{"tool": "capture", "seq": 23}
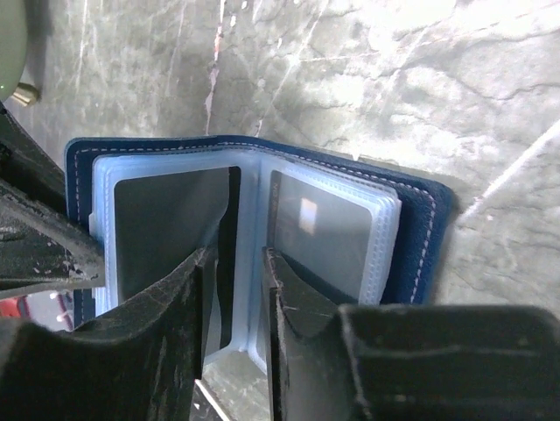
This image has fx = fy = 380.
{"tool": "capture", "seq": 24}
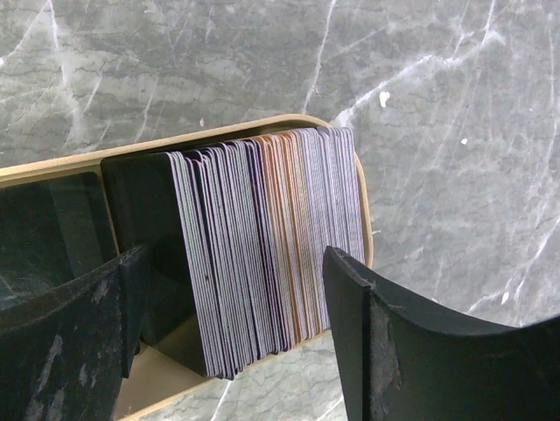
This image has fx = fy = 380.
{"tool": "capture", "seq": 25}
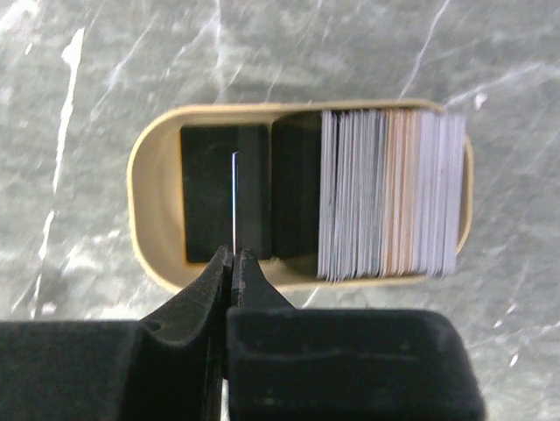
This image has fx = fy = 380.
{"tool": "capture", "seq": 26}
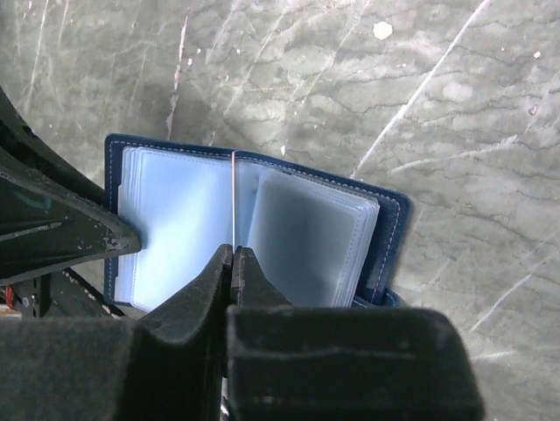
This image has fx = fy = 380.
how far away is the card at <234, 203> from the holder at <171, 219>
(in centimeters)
3.6 cm

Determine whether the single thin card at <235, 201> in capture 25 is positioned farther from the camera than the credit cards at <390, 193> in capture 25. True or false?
true

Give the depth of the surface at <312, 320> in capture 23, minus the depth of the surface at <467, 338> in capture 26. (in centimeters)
-8.4 cm

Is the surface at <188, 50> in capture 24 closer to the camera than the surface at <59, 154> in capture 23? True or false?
true

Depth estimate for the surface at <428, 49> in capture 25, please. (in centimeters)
25.4 cm

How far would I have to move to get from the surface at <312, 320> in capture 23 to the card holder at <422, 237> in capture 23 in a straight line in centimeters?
5.0 cm

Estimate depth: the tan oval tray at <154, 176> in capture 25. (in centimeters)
22.9 cm

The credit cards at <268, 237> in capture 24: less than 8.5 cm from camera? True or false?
false

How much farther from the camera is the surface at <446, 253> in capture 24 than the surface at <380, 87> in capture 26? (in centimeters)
11.3 cm

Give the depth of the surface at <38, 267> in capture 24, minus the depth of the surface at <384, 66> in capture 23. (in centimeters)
3.3 cm

